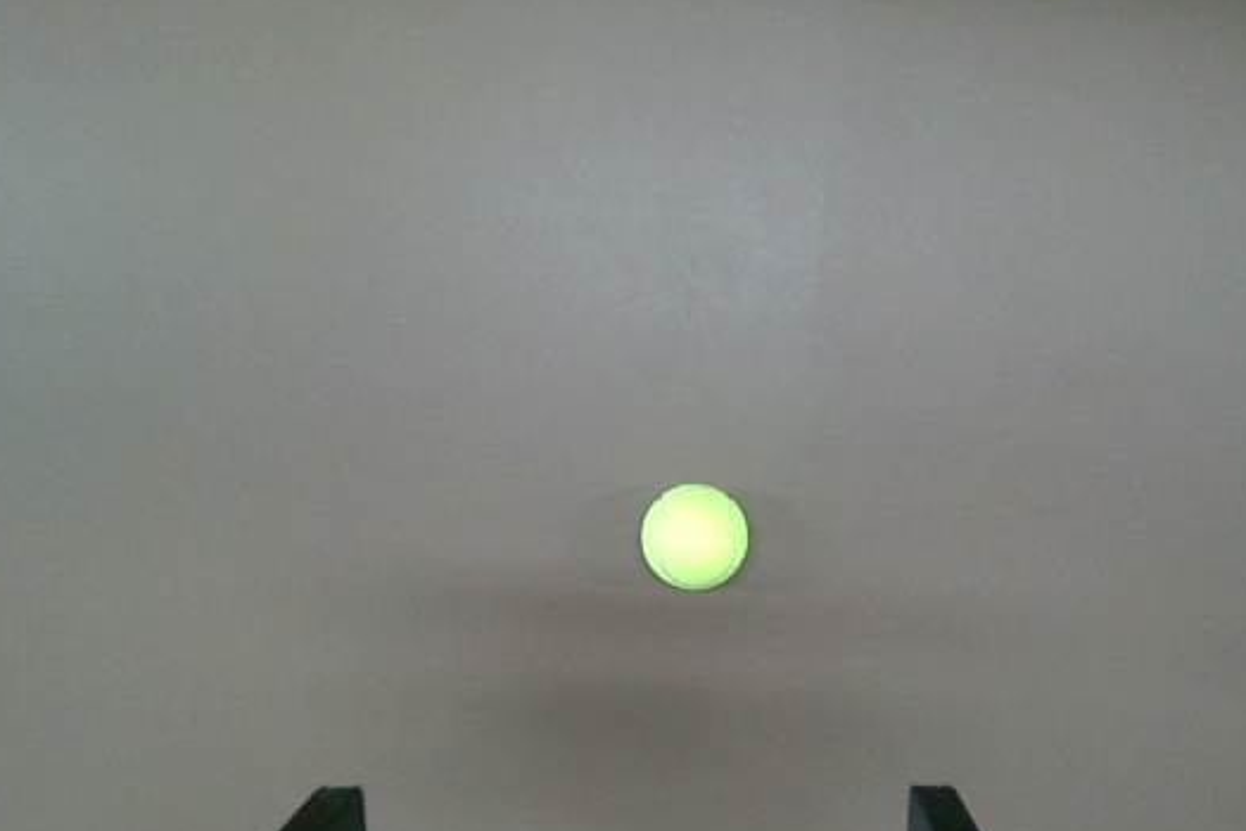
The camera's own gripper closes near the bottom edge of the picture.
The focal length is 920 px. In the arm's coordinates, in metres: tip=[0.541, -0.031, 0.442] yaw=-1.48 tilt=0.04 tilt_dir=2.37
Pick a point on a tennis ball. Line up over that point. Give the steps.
Tennis ball: pixel (694, 525)
Going straight down, the gripper lands at: (703, 472)
Error right in the picture: about -0.004 m
Error up in the picture: about -0.026 m
Picture right, in the arm's axes = (cos(yaw), sin(yaw)) = (cos(-1.48), sin(-1.48)) = (0.091, -0.996)
Picture up, in the arm's axes = (-sin(yaw), cos(yaw)) = (0.996, 0.091)
Move = error right * picture right + error up * picture up = -0.004 * (0.091, -0.996) + (-0.026) * (0.996, 0.091) = (-0.026, 0.002) m
Goal = tip + move = (0.541, -0.031) + (-0.026, 0.002) = (0.515, -0.029) m
Distance to move = sqrt((-0.026)^2 + 0.002^2) = 0.026 m
Lined up to begin with (within 0.02 m)? 0.026 >= 0.02, so no
